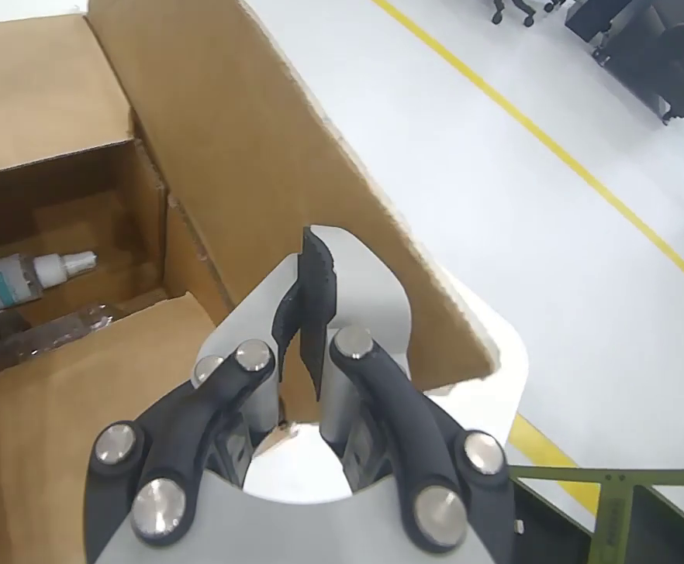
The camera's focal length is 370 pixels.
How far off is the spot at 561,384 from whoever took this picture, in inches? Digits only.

52.9

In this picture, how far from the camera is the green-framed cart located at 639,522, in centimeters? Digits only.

67.2

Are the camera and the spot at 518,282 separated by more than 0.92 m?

yes

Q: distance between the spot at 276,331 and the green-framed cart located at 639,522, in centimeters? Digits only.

88.5

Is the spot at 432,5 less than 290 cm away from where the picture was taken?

yes

